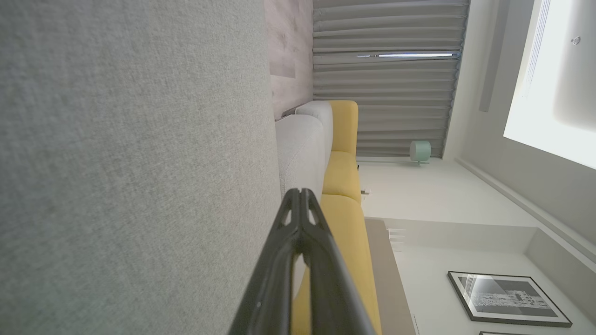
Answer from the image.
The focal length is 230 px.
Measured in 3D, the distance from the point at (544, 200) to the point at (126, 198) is ten feet.
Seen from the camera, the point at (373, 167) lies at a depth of eleven feet.
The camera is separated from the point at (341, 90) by eleven feet.
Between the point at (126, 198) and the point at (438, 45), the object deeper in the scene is the point at (438, 45).
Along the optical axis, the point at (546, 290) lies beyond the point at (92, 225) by five feet.
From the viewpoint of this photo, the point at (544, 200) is seven feet away.
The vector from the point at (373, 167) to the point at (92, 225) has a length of eleven feet.
